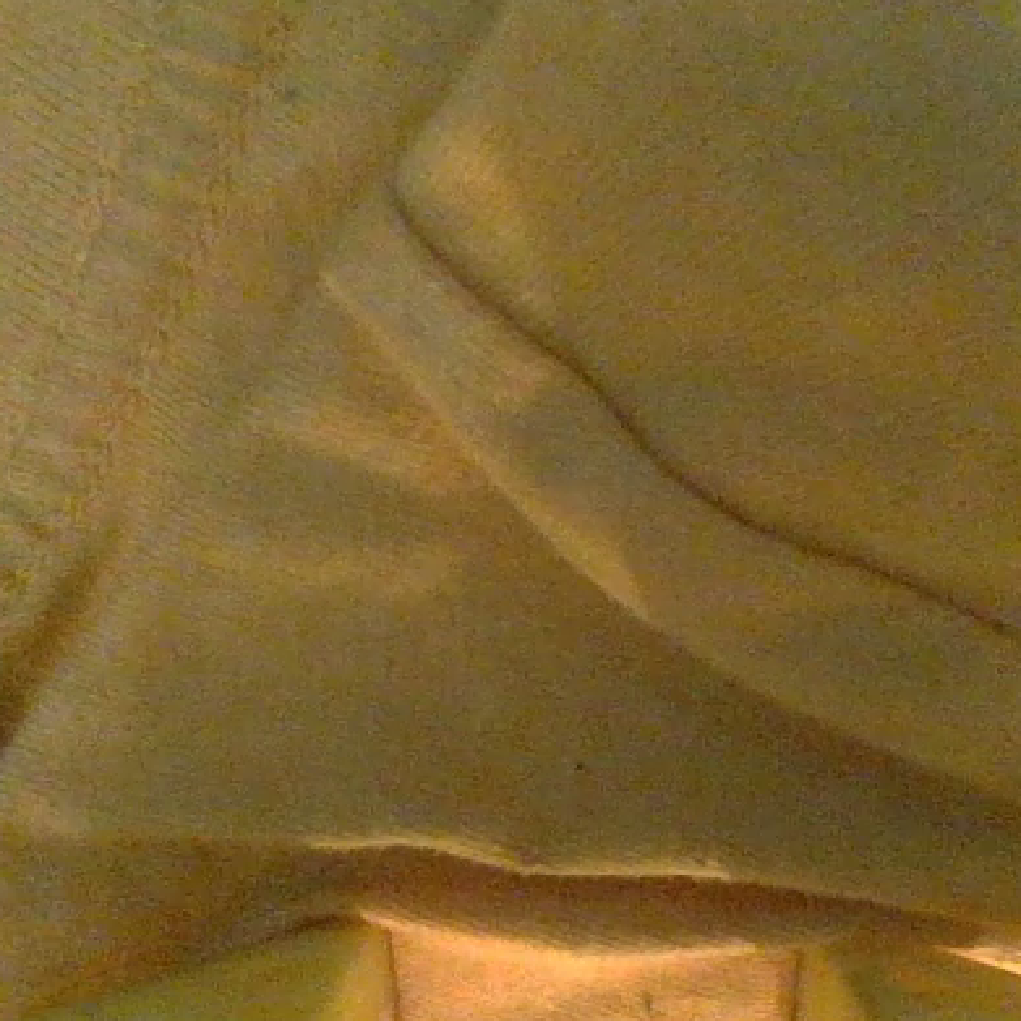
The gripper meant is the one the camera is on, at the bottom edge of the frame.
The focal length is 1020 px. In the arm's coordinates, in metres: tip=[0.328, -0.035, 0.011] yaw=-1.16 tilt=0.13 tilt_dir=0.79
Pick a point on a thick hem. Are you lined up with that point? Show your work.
Thick hem: at (787, 620)
Where the gripper would land: (590, 977)
Offset right in the image ≈ 0.016 m
Offset up in the image ≈ 0.037 m
Image right, in the arm's axes = (cos(yaw), sin(yaw)) = (cos(-1.16), sin(-1.16)) = (0.399, -0.917)
Image up, in the arm's axes = (-sin(yaw), cos(yaw)) = (0.917, 0.399)
Move = offset right × image right + offset up × image up = 0.016 × (0.399, -0.917) + 0.037 × (0.917, 0.399) = (0.040, 0.000) m
New position = tip + move = (0.328, -0.035) + (0.040, 0.000) = (0.368, -0.035) m
Distance to move = √(0.040² + 0.000²) = 0.040 m
Lined up (within 0.02 m)? 0.040 ≥ 0.02, so no
